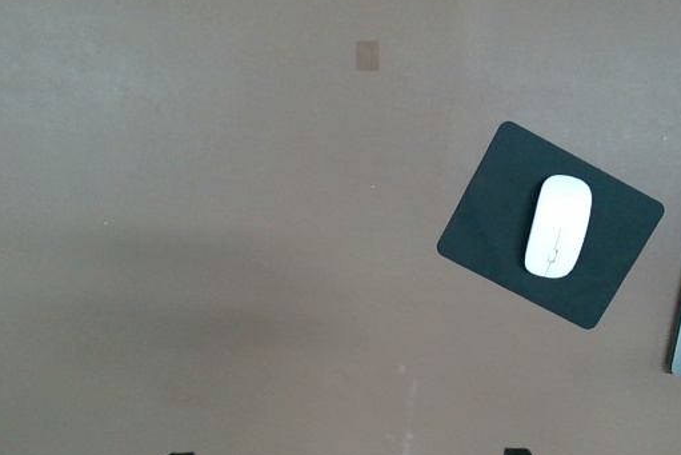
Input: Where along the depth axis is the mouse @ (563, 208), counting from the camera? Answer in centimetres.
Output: 56.0 centimetres.
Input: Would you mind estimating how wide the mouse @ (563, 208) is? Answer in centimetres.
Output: I'd say 5.9 centimetres.
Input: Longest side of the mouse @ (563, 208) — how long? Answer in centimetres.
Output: Maybe 11.4 centimetres.
